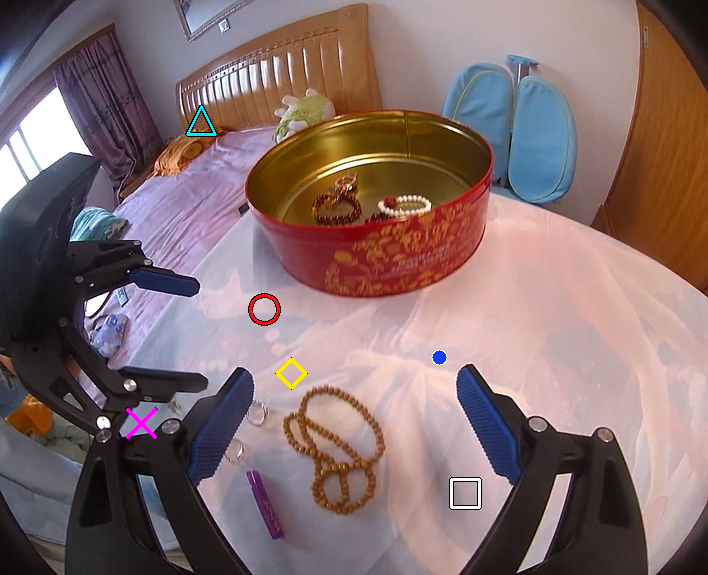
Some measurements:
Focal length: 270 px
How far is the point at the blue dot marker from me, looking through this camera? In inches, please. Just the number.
8.0
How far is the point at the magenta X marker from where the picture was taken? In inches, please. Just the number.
7.9
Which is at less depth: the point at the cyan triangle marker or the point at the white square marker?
point at the white square marker
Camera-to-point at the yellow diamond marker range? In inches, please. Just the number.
8.5
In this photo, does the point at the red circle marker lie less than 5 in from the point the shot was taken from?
No
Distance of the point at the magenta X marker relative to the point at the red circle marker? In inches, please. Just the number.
7.9
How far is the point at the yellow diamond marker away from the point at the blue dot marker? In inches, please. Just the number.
4.8
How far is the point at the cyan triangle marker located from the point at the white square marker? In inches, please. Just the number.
91.3
